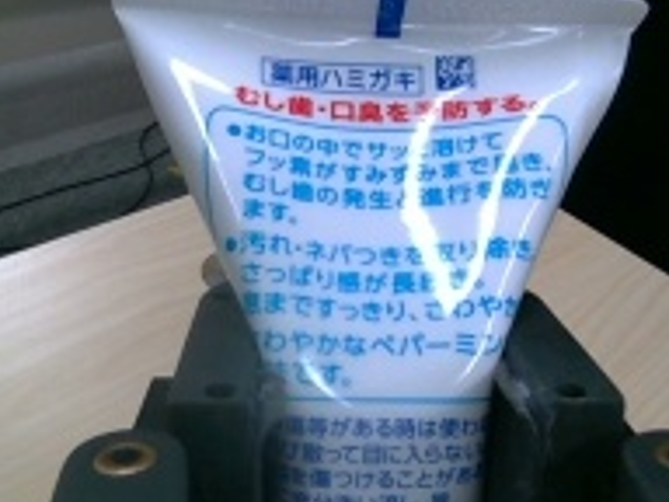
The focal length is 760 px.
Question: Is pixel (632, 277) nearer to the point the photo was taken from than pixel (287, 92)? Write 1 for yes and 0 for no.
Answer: 0

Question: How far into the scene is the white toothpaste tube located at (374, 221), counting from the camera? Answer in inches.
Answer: ~3.4 inches.

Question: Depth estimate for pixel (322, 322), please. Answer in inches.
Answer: ~3.4 inches.

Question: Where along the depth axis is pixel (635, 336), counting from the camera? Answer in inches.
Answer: ~18.6 inches.

